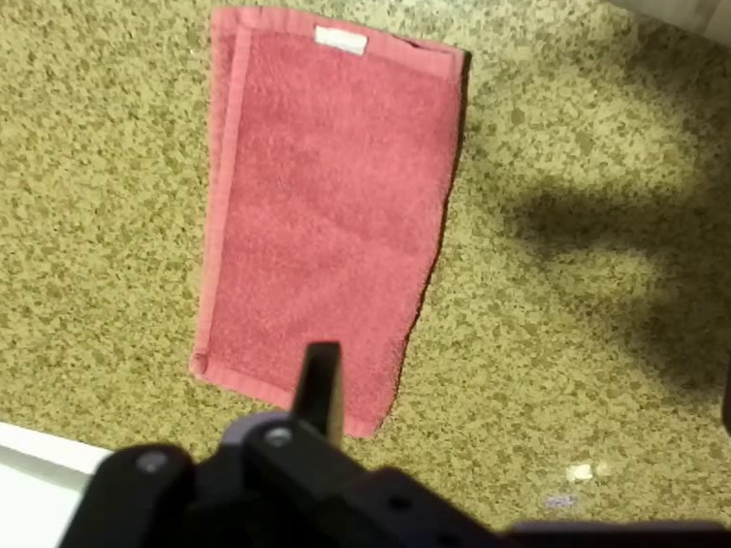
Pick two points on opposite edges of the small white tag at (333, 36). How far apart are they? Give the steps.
Physical size ≈ 3.1 cm
Edge pixels: (314, 30), (366, 47)
Size in pixels = √((366 − 314)² + (47 − 30)²) = 55 px
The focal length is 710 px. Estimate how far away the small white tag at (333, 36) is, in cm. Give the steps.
Distance = focal length × physical size / size in pixels = 710 × 3.1 / 55 = 40.0 cm
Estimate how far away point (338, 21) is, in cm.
39.4
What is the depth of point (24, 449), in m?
0.573
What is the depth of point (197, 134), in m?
0.442
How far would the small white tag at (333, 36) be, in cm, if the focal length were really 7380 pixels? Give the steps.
Distance = focal length × physical size / size in pixels = 7380 × 3.1 / 55 = 416.0 cm
